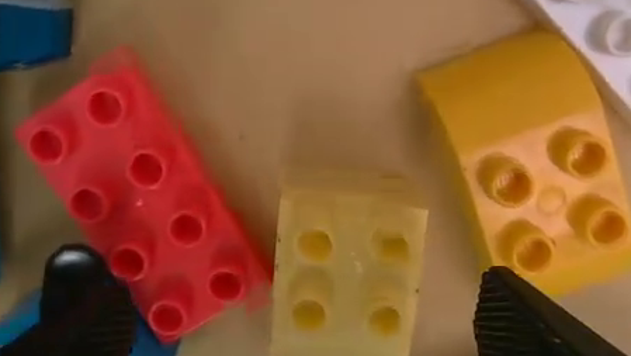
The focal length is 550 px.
Prompt: With pixel x growing to the right, is the x of the red brick at (144,197) minus the x of the brighter yellow curved brick at (533,161) negative or positive?
Response: negative

Prompt: Could the gripper sweep through the whole left half of the photo and hit the part of the white plate at (621,18)?
Response: no

Prompt: If a sideways scanning beam hits the brighter yellow curved brick at (533,161) after the red brick at (144,197), is it travelling toward the right or left?
Response: right

